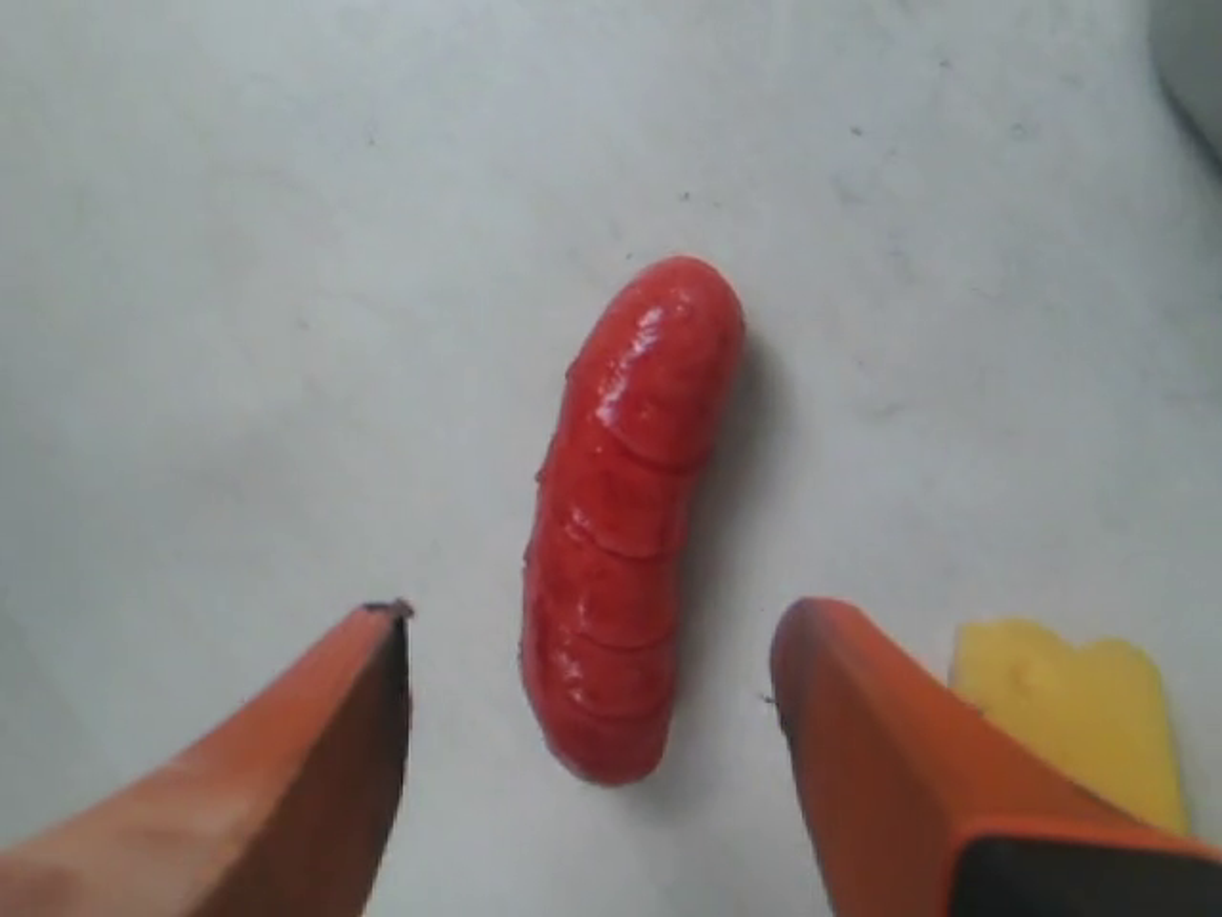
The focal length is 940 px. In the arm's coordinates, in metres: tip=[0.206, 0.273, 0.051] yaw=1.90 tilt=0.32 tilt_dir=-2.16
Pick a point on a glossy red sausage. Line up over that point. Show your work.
Glossy red sausage: pixel (652, 377)
Spot straight below the gripper: (642, 594)
Gap right in the image ≈ 0.001 m
Gap up in the image ≈ 0.036 m
Image right, in the arm's axes = (cos(yaw), sin(yaw)) = (cos(1.90), sin(1.90)) = (-0.323, 0.946)
Image up, in the arm's axes = (-sin(yaw), cos(yaw)) = (-0.946, -0.323)
Move = gap right × image right + gap up × image up = 0.001 × (-0.323, 0.946) + 0.036 × (-0.946, -0.323) = (-0.034, -0.011) m
Goal = tip + move = (0.206, 0.273) + (-0.034, -0.011) = (0.172, 0.262) m
Distance to move = √((-0.034)² + (-0.011)²) = 0.036 m
Lined up already (within 0.02 m)? 0.036 ≥ 0.02, so no
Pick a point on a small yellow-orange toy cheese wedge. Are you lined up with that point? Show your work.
Small yellow-orange toy cheese wedge: pixel (1083, 707)
Spot straight below the gripper: (642, 594)
Gap right in the image ≈ 0.072 m
Gap up in the image ≈ -0.018 m
Image right, in the arm's axes = (cos(yaw), sin(yaw)) = (cos(1.90), sin(1.90)) = (-0.323, 0.946)
Image up, in the arm's axes = (-sin(yaw), cos(yaw)) = (-0.946, -0.323)
Move = gap right × image right + gap up × image up = 0.072 × (-0.323, 0.946) + (-0.018) × (-0.946, -0.323) = (-0.006, 0.074) m
Goal = tip + move = (0.206, 0.273) + (-0.006, 0.074) = (0.200, 0.347) m
Distance to move = √((-0.006)² + 0.074²) = 0.074 m
Lined up (within 0.02 m)? 0.074 ≥ 0.02, so no
